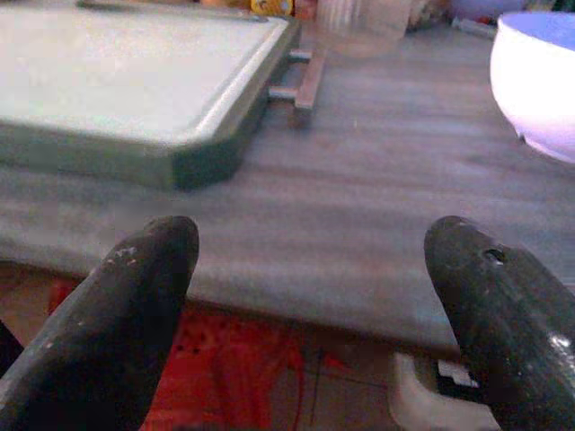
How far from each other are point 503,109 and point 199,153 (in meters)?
0.187

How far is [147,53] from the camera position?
25.9 centimetres

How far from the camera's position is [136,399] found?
6.6cm

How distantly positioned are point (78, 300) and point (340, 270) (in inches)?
3.96

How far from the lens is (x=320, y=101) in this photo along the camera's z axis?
265 mm

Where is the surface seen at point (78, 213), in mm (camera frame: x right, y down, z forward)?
(-93, -1, 156)

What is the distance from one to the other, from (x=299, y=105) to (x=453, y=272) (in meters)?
0.159

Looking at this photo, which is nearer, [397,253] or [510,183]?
[397,253]

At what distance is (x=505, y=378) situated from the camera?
6.5 cm

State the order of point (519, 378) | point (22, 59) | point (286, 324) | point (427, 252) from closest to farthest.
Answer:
1. point (519, 378)
2. point (427, 252)
3. point (286, 324)
4. point (22, 59)

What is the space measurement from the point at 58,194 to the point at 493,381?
6.99 inches

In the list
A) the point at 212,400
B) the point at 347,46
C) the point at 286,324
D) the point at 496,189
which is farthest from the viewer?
the point at 212,400

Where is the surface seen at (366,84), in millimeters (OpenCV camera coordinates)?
(59, -107, 298)

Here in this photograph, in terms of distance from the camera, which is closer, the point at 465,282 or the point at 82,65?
the point at 465,282

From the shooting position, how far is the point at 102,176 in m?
0.171

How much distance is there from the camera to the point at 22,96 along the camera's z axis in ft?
0.620

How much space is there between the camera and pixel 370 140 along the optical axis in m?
0.225

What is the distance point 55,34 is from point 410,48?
33.4 cm

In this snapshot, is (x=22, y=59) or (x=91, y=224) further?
(x=22, y=59)

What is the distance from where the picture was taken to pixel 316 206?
173 millimetres

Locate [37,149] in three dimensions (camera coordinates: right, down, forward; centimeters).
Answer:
(-12.0, -3.1, 16.8)

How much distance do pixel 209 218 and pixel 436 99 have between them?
0.215 meters

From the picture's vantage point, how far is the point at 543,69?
0.612 feet
